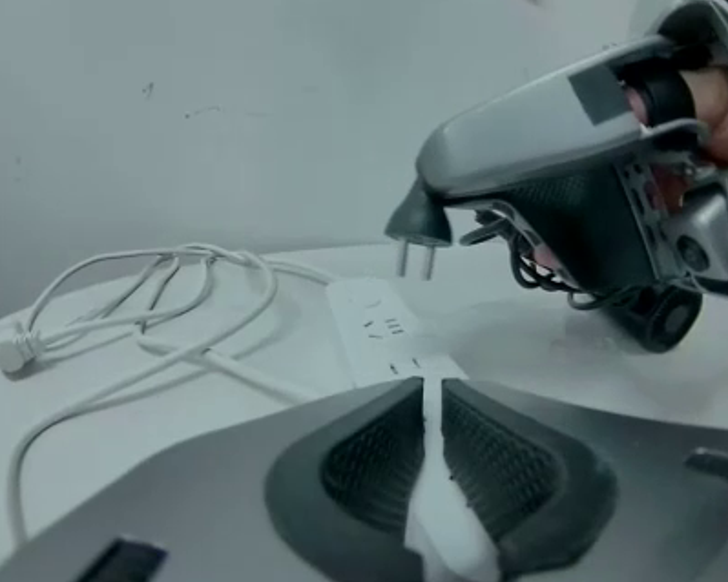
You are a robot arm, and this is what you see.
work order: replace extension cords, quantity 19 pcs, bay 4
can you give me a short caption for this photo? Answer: a gripper holds a dark two-pin plug above a white power strip on a white table.
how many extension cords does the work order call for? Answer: 19 pcs
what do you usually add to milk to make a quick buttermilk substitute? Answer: lemon juice or vinegar
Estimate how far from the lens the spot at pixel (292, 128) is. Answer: Close to 321 mm.
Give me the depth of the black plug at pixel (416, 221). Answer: Roughly 102 mm from the viewpoint.
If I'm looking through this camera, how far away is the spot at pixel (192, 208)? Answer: Approximately 339 mm.
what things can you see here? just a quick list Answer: grippers, plugs, power strip, white cable, table, part of a hand
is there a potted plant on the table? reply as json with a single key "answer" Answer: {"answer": "no"}
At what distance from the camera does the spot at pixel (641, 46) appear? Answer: Looks like 36 mm.
